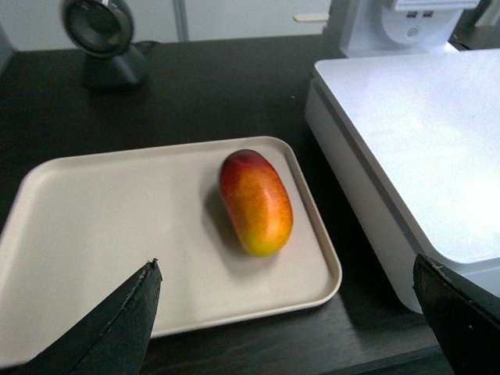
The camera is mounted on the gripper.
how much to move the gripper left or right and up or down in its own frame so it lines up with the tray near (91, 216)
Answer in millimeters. 178 millimeters to the left; 112 millimeters down
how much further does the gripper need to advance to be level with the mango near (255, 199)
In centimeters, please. approx. 15.6 centimeters
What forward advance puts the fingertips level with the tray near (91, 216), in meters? approx. 0.189 meters
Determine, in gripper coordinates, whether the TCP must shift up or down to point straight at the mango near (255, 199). down
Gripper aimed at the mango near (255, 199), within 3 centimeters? no
